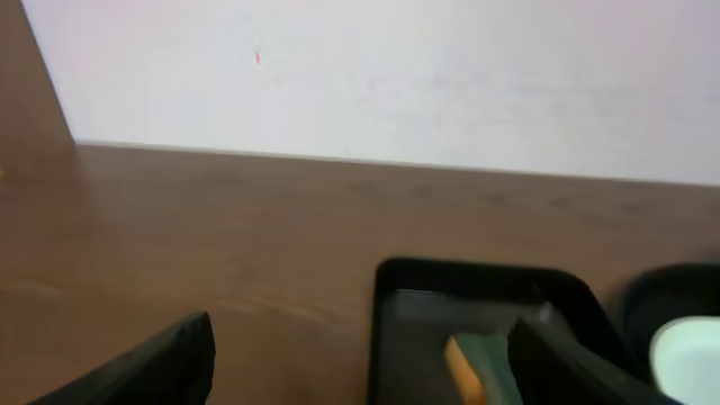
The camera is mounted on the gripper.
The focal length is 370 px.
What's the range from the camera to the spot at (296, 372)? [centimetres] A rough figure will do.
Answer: 28cm or so.
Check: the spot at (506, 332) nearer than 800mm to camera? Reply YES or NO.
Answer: YES
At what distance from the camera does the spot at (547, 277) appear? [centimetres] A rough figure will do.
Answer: It's 33cm away.
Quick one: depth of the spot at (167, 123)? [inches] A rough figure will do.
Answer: 24in, roughly.
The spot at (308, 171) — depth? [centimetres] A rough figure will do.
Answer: 57cm.
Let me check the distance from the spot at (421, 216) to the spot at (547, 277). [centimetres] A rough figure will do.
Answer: Looks like 18cm.
